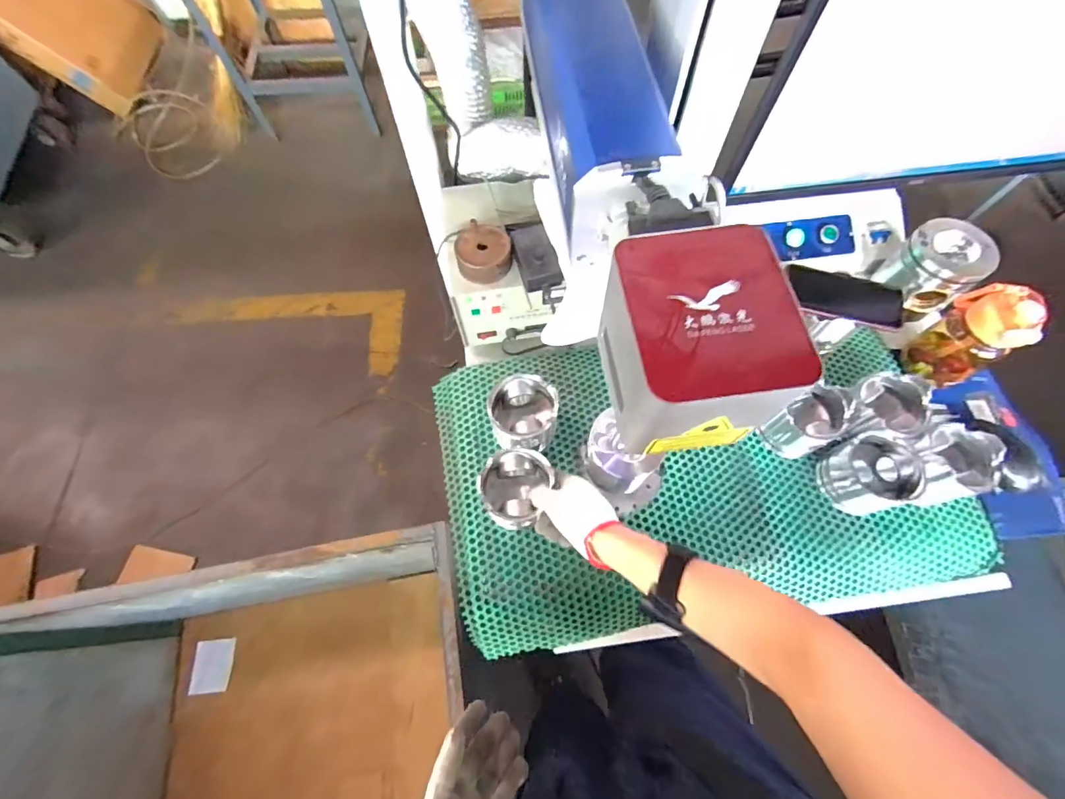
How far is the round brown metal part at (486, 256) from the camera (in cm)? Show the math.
Edges: (483, 223), (483, 284)
True span ≈ 8.2 cm
Span in the image = 284 − 223 = 61 px
Focal length ≈ 450 px
Distance = focal length × true span ÷ span in the image = 450 × 8.2 ÷ 61 = 60.5 cm
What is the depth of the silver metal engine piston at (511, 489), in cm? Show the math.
Edges: (515, 448), (515, 530)
True span ≈ 10.6 cm
Span in the image = 530 − 448 = 82 px
Distance = focal length × true span ÷ span in the image = 450 × 10.6 ÷ 82 = 58.2 cm
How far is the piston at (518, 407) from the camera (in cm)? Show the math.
Edges: (523, 373), (523, 448)
True span ≈ 10.5 cm
Span in the image = 448 − 373 = 75 px
Distance = focal length × true span ÷ span in the image = 450 × 10.5 ÷ 75 = 63.0 cm
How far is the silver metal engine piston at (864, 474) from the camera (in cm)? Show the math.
Edges: (816, 474), (924, 474)
True span ≈ 14.4 cm
Span in the image = 924 − 816 = 108 px
Distance = focal length × true span ÷ span in the image = 450 × 14.4 ÷ 108 = 60.0 cm
